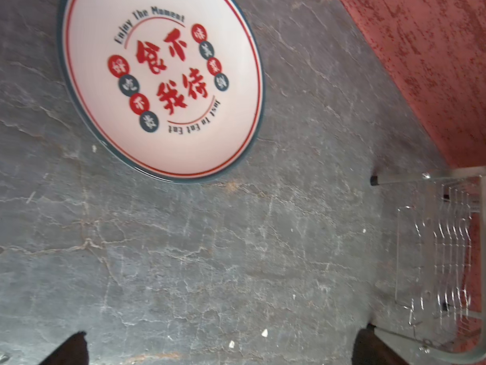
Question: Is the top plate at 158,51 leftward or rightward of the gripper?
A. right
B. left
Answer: B.

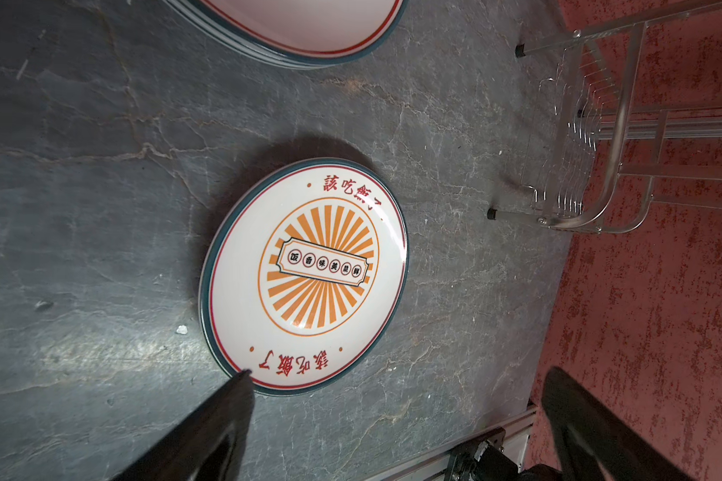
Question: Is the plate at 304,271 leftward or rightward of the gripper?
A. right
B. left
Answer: B.

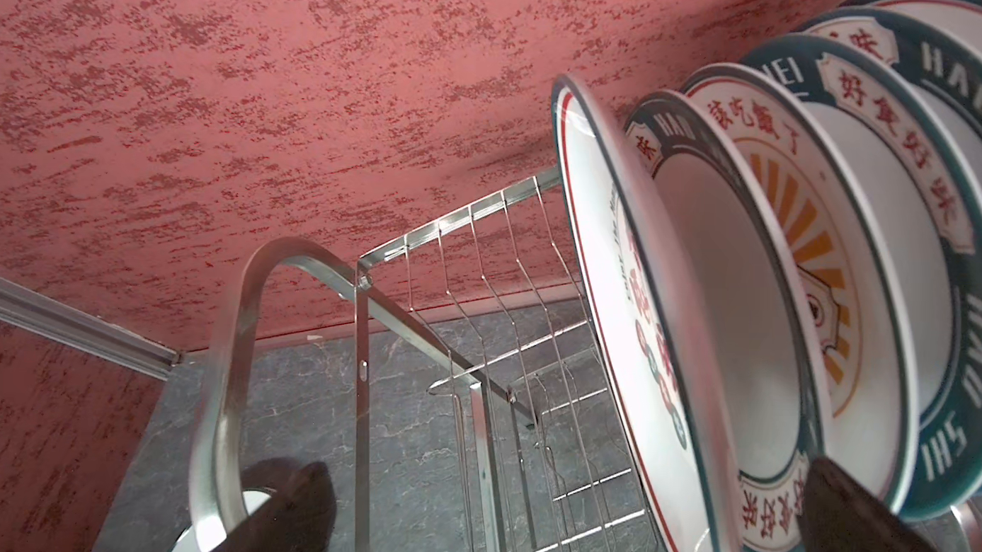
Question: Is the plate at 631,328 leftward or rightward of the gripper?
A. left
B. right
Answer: B.

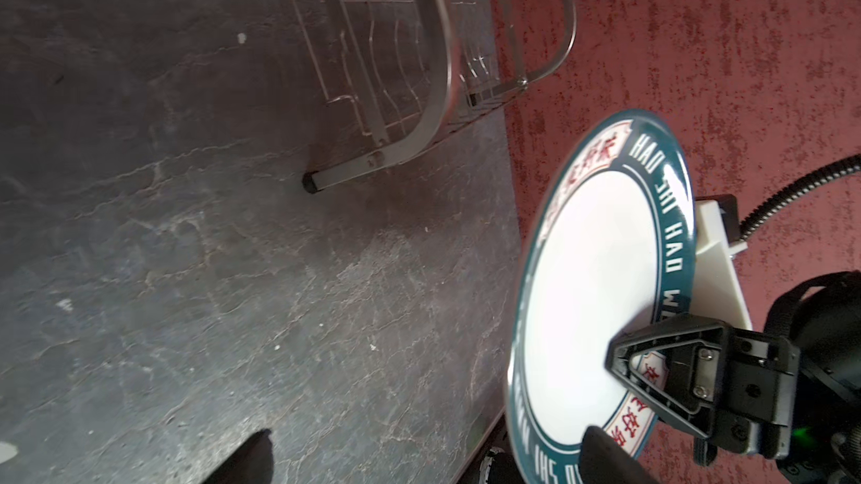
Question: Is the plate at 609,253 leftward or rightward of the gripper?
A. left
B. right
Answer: B.

